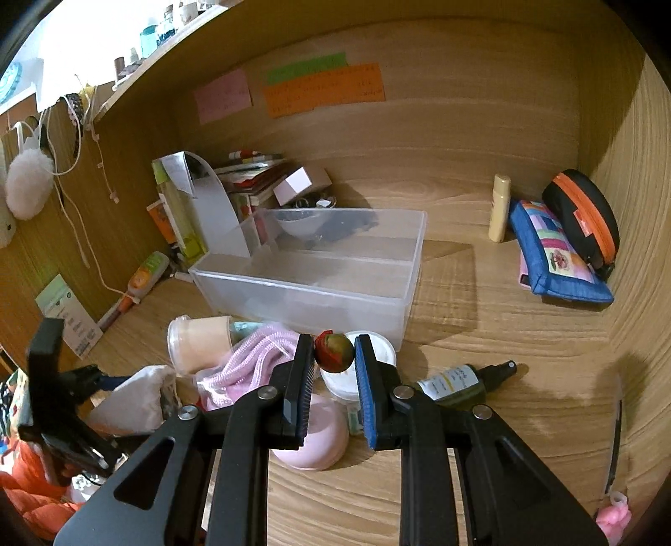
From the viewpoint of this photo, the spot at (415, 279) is 21.6 cm away.
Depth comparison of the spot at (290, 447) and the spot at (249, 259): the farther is the spot at (249, 259).
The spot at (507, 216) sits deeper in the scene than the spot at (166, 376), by 8.7 cm.
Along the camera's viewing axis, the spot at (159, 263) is 43.9 cm out.
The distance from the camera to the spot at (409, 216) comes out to 30.7 cm.
